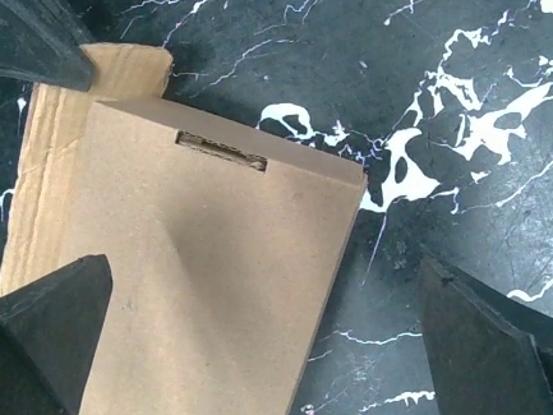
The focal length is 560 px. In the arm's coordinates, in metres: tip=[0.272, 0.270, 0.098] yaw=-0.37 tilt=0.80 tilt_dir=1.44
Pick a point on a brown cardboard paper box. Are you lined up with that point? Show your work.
Brown cardboard paper box: pixel (213, 207)
Going straight down, the gripper lands at: (283, 250)
Offset right in the picture ≈ -0.023 m
Offset up in the picture ≈ 0.014 m
Picture right, in the arm's axes = (cos(yaw), sin(yaw)) = (cos(-0.37), sin(-0.37)) = (0.932, -0.362)
Picture up, in the arm's axes = (-sin(yaw), cos(yaw)) = (0.362, 0.932)
Move = offset right × picture right + offset up × picture up = -0.023 × (0.932, -0.362) + 0.014 × (0.362, 0.932) = (-0.016, 0.021) m
New position = tip + move = (0.272, 0.270) + (-0.016, 0.021) = (0.256, 0.291) m
Length of the move = √((-0.016)² + 0.021²) = 0.026 m
Lined up (within 0.02 m)? 0.026 ≥ 0.02, so no
